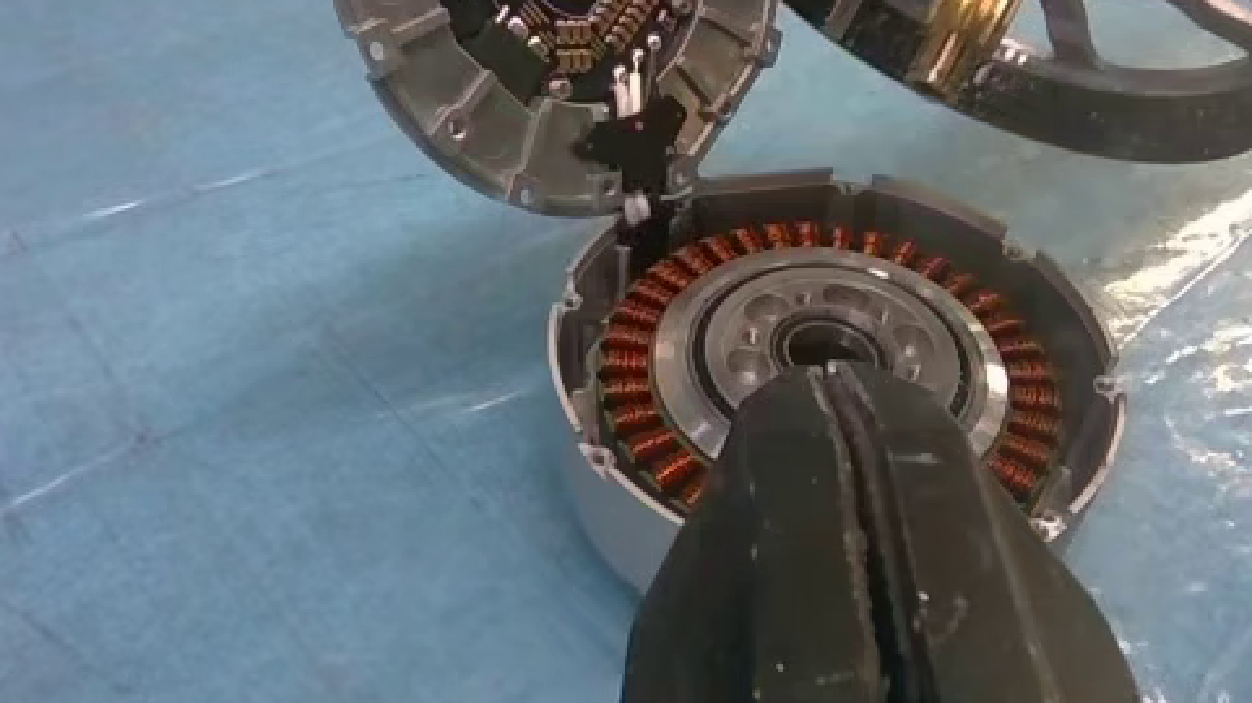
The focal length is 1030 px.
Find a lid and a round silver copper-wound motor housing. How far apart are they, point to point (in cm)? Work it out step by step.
Lid: at (555, 14), depth ≈ 18.4 cm
Round silver copper-wound motor housing: at (792, 272), depth ≈ 18.6 cm
Gap across the image ≈ 6.3 cm
Depth gap = 18.6 - 18.4 = 0.2 cm
Total distance = sqrt(gap across the image^2 + depth gap^2) = sqrt(6.3^2 + 0.2^2) = 6.3 cm
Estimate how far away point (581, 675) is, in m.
0.161
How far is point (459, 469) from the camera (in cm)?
18.6
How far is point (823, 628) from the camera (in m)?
0.063
